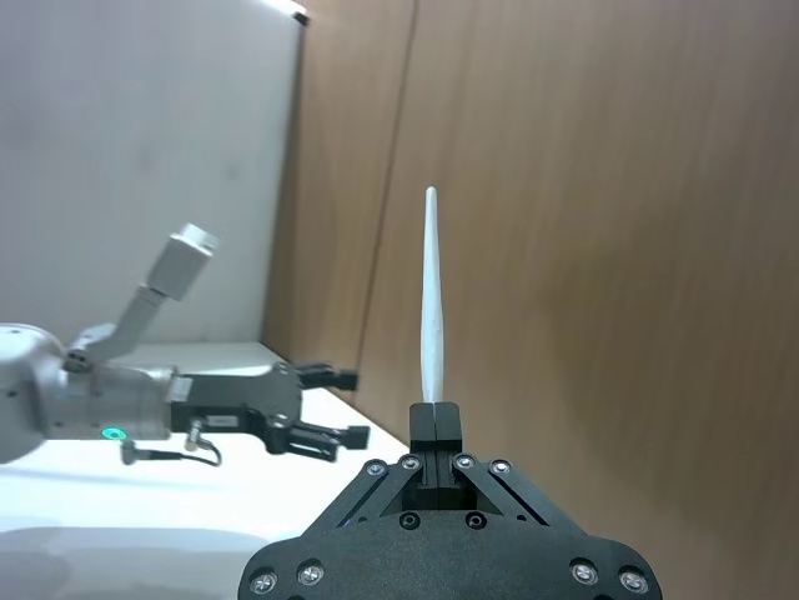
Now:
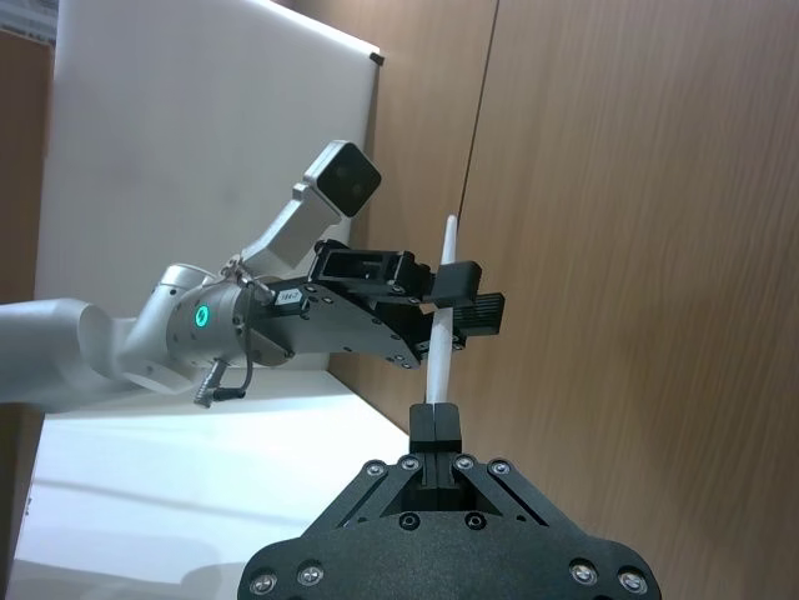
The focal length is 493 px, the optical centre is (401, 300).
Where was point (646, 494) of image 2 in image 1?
[561, 437]
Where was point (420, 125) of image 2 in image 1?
[347, 89]
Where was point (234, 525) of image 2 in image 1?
[163, 494]
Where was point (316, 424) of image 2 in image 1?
hidden
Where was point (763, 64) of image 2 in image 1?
[662, 33]
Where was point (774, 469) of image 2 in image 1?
[668, 405]
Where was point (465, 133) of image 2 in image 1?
[391, 97]
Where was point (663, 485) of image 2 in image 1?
[576, 428]
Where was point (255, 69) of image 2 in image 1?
[169, 23]
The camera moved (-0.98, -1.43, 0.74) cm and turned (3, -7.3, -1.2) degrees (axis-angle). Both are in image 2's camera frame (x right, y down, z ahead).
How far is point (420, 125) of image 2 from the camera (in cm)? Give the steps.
Match in image 1: (347, 89)
Lens distortion: small
Corrected for the turn = (347, 89) rotated by (-3, 7.3, 1.2) degrees = (415, 120)
Shift in x = 415 - 420 = -5 px, too small to triangulate
Depth: about 85.4 cm
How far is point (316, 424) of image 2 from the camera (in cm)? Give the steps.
Match in image 1: hidden, so can't triangulate
Depth: about 79.1 cm
